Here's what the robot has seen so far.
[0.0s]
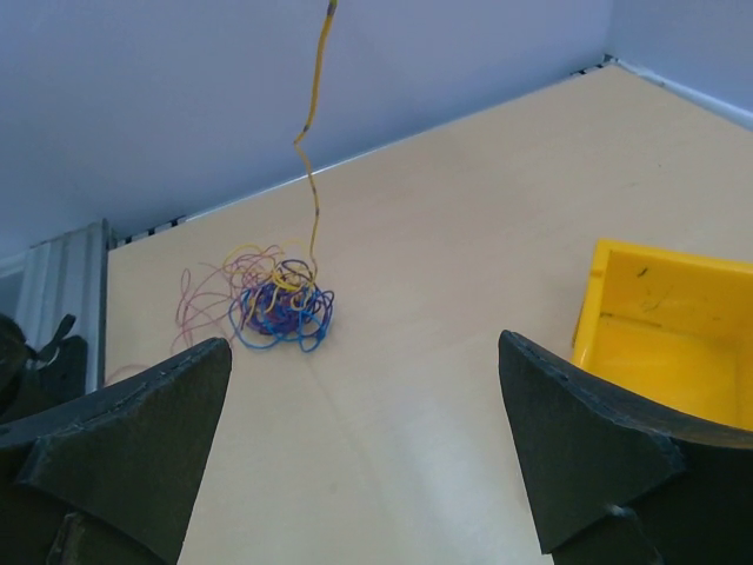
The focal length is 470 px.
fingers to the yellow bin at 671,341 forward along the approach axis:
10.7 cm.
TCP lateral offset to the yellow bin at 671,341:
22.4 cm right.
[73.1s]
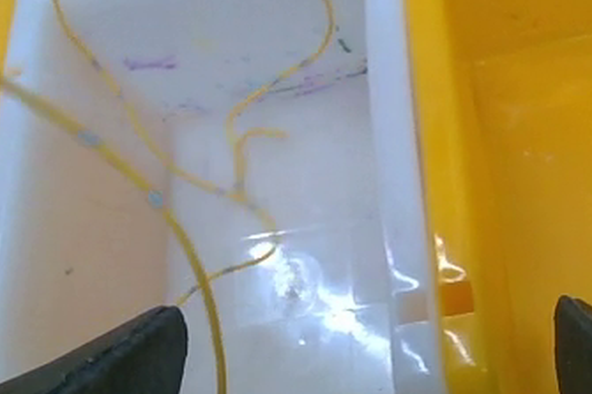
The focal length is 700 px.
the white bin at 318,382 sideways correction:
1.8 cm left.
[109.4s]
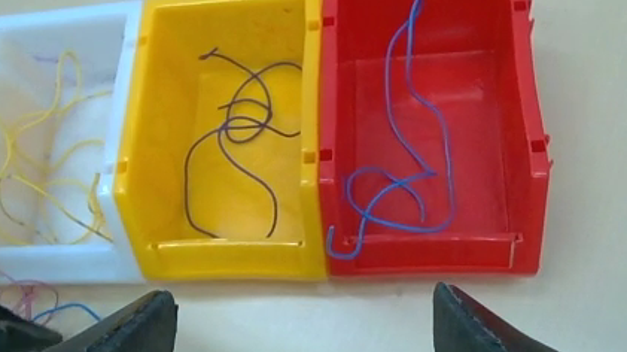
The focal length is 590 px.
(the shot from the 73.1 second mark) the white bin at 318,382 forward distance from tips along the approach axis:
2.6 cm.
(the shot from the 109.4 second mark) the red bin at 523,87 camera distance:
31.2 cm.
